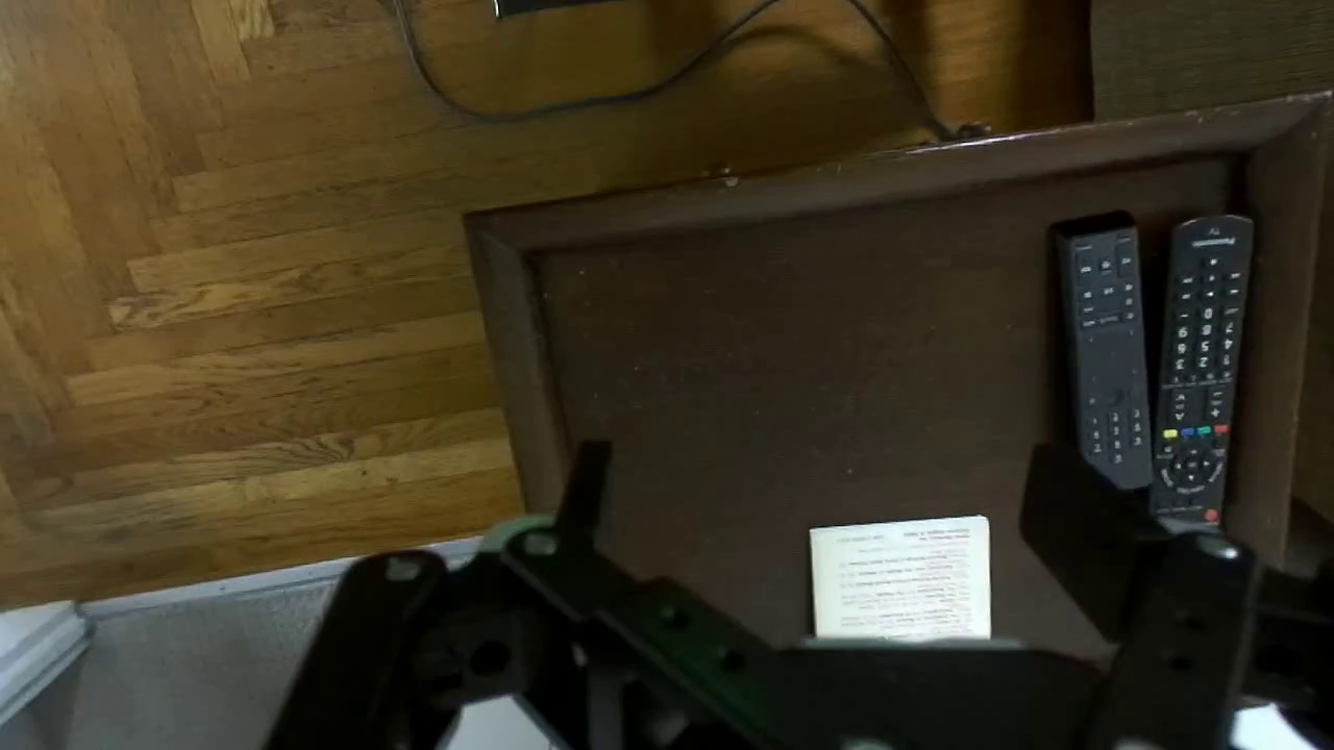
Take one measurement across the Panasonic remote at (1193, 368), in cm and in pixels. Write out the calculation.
Real size ≈ 4.8 cm
Edge pixels: (1160, 366), (1238, 373)
Size in pixels = sqrt((1238 - 1160)^2 + (373 - 366)^2) = 78 px
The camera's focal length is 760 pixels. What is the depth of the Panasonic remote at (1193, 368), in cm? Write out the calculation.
Depth = focal length * real size / size in pixels = 760 * 4.8 / 78 = 46.8 cm
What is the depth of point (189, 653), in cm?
133.1
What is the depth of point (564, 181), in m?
1.084
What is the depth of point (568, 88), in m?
1.052
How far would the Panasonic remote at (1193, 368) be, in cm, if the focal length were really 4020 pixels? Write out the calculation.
Depth = focal length * real size / size in pixels = 4020 * 4.8 / 78 = 247.4 cm
